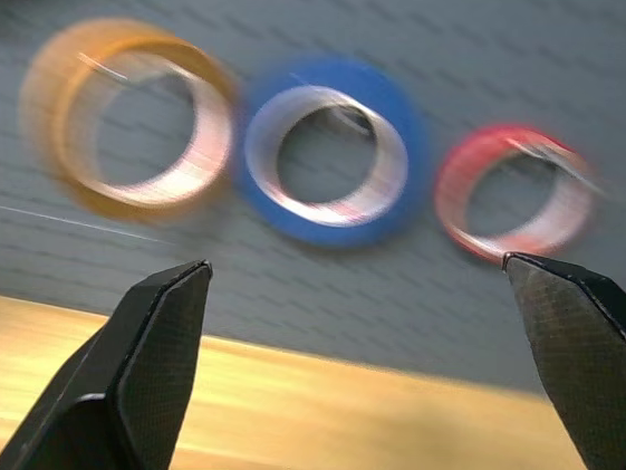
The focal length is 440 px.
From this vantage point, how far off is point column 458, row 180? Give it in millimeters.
About 255 mm.
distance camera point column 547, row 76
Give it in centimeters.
About 22.6 cm.
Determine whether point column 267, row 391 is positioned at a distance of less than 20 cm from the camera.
Nope.
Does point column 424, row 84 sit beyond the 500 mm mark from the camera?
Nope.
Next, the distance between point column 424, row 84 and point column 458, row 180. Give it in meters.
About 0.059 m.
